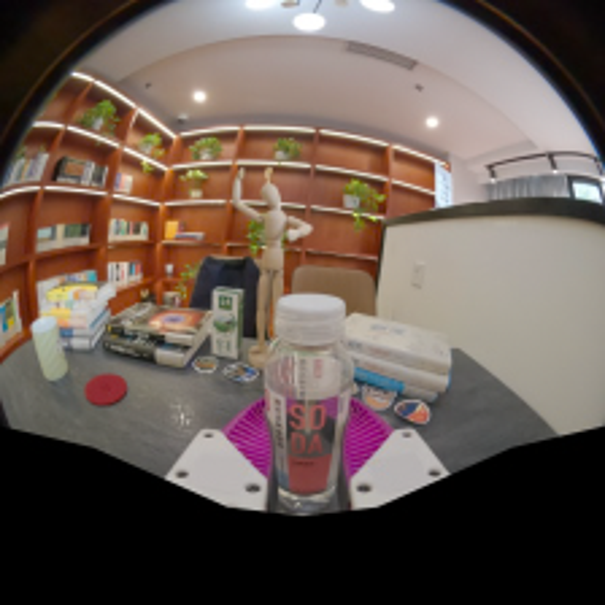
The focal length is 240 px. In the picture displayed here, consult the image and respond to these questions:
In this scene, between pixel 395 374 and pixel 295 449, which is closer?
pixel 295 449

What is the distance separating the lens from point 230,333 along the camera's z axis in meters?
0.425

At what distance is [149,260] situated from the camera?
2311 mm

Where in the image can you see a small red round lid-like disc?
[106, 390]

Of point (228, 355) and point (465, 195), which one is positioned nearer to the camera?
point (228, 355)

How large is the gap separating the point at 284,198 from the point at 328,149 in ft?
2.353

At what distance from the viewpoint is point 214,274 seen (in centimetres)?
101.1

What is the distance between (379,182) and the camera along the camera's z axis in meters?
2.149

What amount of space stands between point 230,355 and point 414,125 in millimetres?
2485

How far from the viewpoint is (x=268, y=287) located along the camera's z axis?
41.5 centimetres

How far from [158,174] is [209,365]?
9.049ft

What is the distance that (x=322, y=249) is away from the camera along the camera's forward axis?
7.807 ft

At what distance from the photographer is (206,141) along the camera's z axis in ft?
6.077

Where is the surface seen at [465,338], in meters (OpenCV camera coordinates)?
(0.459, 0.107, 0.547)

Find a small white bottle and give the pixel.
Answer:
[49, 349]

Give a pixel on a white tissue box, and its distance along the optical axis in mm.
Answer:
[398,352], 362 mm

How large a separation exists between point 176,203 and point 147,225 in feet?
1.392

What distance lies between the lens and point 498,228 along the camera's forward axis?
41.8 centimetres

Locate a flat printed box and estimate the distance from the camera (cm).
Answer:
[158, 336], 39.3 cm

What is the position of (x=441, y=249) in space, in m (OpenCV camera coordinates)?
(0.476, -0.178, 0.703)
